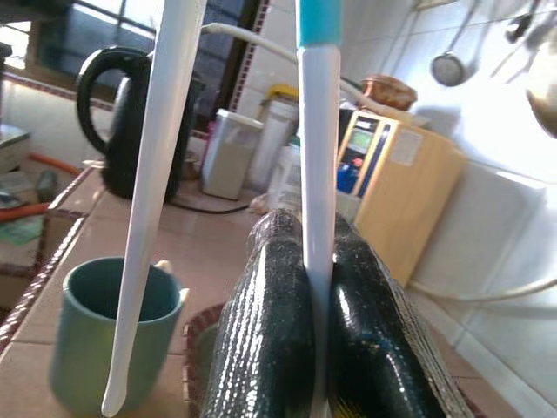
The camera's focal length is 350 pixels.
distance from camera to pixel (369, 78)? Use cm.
67.1
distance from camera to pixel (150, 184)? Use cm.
7.7
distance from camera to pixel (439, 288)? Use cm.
57.5
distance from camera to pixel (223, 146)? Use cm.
82.6
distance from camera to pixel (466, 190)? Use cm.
57.4
